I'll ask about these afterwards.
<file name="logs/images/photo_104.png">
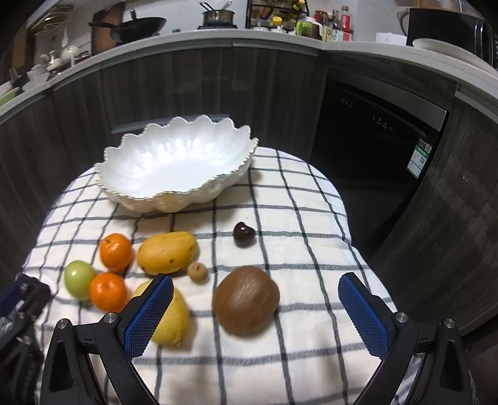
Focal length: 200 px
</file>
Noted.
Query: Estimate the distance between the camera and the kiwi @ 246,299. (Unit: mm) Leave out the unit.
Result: 151
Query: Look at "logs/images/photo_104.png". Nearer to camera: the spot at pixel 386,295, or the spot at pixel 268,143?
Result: spot at pixel 386,295
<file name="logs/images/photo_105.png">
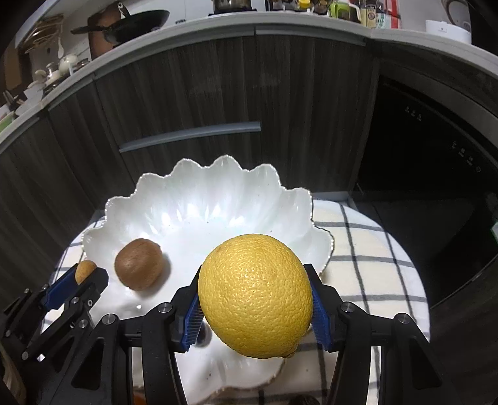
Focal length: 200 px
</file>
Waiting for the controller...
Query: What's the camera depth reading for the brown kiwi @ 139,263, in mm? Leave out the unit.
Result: 186
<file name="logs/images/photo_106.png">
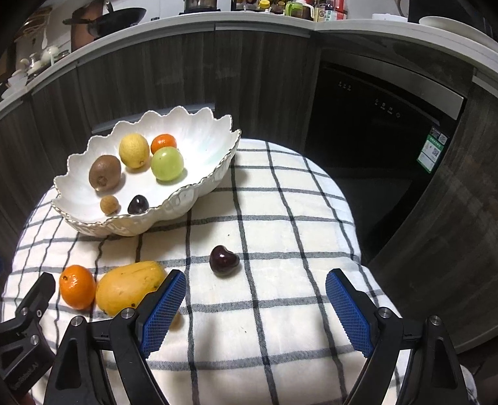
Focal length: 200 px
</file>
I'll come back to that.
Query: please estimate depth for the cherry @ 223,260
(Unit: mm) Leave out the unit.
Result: 177
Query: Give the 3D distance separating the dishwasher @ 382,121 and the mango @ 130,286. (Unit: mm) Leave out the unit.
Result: 568
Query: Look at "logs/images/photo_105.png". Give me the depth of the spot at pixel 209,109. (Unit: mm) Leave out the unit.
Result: 626
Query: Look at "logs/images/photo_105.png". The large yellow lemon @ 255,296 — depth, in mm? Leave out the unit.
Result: 69
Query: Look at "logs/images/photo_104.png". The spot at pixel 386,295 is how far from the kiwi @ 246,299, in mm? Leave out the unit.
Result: 187
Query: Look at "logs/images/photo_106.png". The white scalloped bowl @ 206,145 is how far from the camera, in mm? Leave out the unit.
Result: 318
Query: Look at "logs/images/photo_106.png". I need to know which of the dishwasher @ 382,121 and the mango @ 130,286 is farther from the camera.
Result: dishwasher
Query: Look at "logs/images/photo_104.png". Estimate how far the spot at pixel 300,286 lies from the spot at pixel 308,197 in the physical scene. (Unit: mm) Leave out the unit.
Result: 167
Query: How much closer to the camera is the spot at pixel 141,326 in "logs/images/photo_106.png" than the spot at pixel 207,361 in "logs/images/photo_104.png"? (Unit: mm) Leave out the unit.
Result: 79
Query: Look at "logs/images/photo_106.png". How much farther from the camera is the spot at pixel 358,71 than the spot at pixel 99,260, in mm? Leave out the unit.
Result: 240
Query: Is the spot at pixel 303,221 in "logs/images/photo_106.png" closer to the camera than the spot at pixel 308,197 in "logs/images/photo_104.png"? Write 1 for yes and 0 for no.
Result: 1
